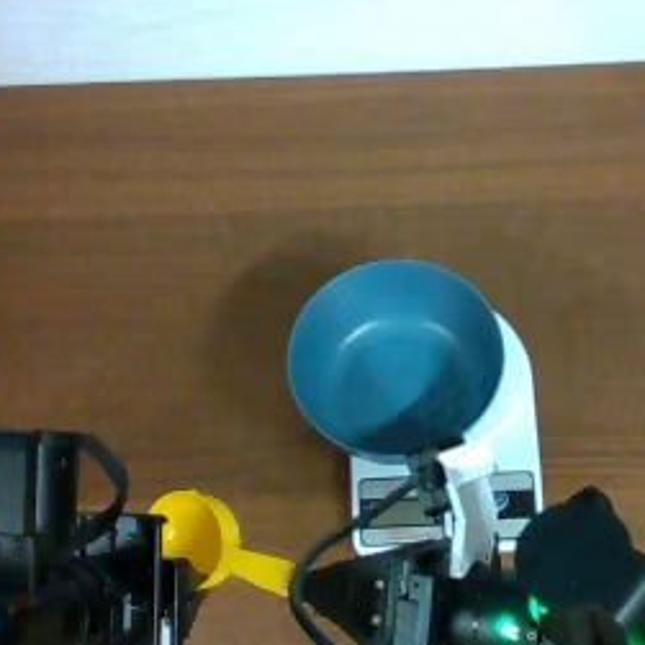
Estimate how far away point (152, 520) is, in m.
0.655
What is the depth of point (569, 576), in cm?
54.4
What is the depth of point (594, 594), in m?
0.536
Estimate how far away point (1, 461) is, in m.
0.546
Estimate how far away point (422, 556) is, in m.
0.653
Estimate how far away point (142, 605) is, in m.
0.647
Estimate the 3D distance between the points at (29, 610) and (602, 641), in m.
0.267
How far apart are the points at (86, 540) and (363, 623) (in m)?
0.165
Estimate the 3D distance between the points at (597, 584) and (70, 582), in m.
0.267
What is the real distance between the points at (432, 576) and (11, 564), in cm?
20.9
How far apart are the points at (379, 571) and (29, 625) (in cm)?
20.9
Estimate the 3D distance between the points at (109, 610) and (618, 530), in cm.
26.9
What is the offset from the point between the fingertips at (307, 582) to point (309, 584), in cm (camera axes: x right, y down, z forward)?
0.2, 0.0, -1.0
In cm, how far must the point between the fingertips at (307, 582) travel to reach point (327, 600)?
2.4
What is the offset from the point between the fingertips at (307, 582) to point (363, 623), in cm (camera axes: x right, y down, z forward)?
3.5, 2.0, -2.6
